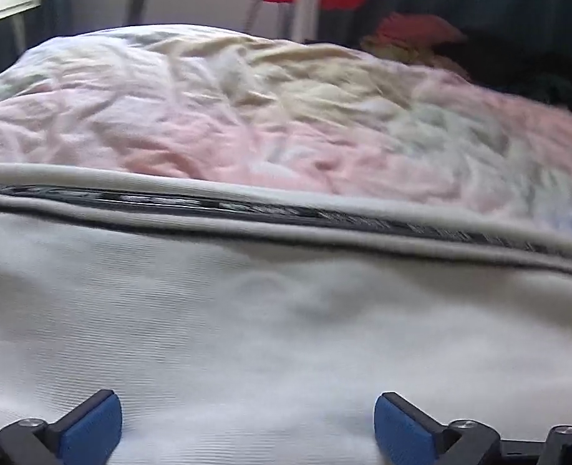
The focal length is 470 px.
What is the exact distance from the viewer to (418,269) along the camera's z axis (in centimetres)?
25.6

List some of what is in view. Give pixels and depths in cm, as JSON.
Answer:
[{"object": "garment", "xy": [233, 304], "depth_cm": 21.3}, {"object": "bed", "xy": [246, 117], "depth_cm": 46.1}]

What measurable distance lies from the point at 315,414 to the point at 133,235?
13.4 cm

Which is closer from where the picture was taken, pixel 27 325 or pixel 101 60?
pixel 27 325

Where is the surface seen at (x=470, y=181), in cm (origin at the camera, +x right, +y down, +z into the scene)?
(17.9, -5.3, 42.7)

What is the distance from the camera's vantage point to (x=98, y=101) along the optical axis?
404mm

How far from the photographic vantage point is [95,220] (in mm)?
235

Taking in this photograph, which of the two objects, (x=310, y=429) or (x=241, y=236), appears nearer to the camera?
(x=310, y=429)

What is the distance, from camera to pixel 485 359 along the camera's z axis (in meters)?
0.203

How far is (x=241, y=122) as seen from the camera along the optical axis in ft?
1.467

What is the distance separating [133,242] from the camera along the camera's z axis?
9.08 inches

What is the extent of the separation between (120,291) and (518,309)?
212 mm

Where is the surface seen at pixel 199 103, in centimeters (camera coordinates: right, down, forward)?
(-8.5, -13.1, 45.3)

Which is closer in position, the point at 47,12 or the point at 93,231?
the point at 93,231

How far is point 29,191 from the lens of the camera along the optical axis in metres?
0.236

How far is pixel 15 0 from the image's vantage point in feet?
4.375

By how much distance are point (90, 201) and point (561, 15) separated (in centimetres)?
195.1

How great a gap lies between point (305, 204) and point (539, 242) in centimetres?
16.9
